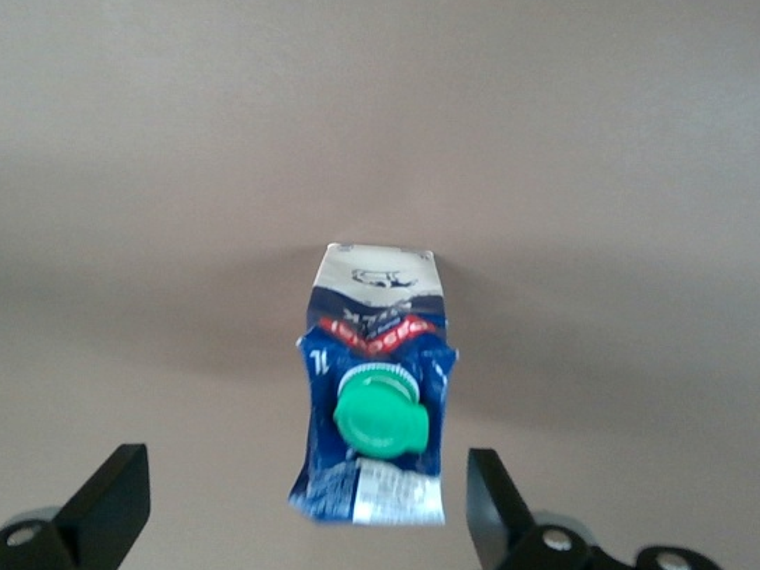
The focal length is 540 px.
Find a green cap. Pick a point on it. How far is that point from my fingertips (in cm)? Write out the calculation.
Where the fingertips would meet: at (313, 461), depth ~ 16.4 cm
Green cap: at (381, 419), depth ~ 20.1 cm
Ahead = object depth - fingertip depth = 20.1 - 16.4 = 3.7 cm
Right of the fingertips ~ 2.3 cm
Down from the fingertips ~ -0.2 cm
Straight-line distance = sqrt(ahead**2 + right**2 + down**2) = sqrt(3.7**2 + 2.3**2 + (-0.2)**2) = 4.4 cm
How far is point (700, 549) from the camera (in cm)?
42.0
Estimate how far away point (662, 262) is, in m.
0.371
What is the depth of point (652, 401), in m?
0.395
